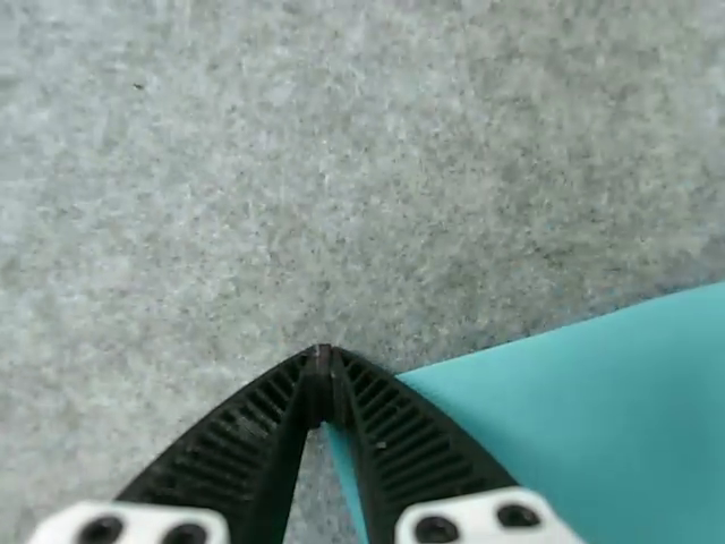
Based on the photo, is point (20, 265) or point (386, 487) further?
point (20, 265)

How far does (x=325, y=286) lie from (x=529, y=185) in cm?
5.4

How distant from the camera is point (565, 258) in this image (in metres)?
0.12

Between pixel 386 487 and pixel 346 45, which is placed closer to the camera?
pixel 386 487

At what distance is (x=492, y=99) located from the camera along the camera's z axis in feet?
0.40

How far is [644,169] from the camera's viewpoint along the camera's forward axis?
12.3 centimetres

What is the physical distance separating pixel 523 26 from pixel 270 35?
0.197ft

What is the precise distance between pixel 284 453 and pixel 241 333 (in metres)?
0.03

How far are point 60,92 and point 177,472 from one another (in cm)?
9.3

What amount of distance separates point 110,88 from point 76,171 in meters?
0.02

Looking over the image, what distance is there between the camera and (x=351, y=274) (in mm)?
122

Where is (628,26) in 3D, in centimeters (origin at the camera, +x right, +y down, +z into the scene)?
(6.6, -5.7, 12.2)

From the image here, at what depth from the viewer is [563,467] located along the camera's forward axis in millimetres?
118

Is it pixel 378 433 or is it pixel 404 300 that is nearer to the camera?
pixel 378 433

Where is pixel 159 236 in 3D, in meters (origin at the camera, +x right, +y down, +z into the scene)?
(-0.045, -0.007, 0.122)

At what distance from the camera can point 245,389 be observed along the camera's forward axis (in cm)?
10.5

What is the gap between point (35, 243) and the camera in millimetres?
122

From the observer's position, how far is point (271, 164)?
0.400ft

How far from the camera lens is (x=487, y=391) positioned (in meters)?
0.12

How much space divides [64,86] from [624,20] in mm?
133

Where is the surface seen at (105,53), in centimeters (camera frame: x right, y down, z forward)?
(-5.8, -5.0, 12.2)
